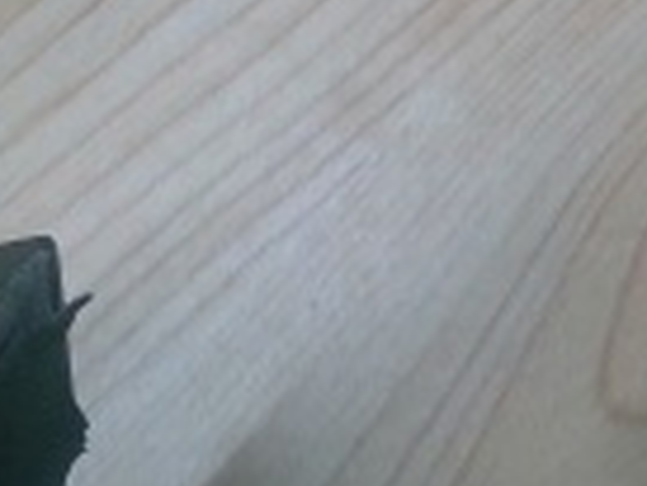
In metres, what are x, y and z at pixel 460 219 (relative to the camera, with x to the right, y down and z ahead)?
(0.017, -0.003, 0.127)

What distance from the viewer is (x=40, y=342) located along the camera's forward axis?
0.095m

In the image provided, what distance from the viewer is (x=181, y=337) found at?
0.415 feet

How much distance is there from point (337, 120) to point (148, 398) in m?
0.043

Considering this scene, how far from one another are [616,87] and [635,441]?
4.6cm

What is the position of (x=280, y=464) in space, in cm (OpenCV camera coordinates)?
(-0.5, 2.6, 11.7)

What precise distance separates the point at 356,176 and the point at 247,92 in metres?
0.020

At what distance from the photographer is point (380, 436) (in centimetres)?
11.7

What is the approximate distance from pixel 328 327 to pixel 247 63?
1.60 inches

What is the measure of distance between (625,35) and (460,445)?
0.193ft

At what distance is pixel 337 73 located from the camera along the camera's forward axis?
139 millimetres

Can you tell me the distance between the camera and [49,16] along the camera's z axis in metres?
0.151

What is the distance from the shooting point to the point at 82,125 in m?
0.142

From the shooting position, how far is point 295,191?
13.3cm

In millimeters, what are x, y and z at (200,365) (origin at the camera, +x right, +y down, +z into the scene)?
(-15, 15, 124)

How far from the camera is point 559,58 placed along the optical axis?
0.134 meters

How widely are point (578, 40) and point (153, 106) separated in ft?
0.188

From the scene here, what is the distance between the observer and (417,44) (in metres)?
0.139
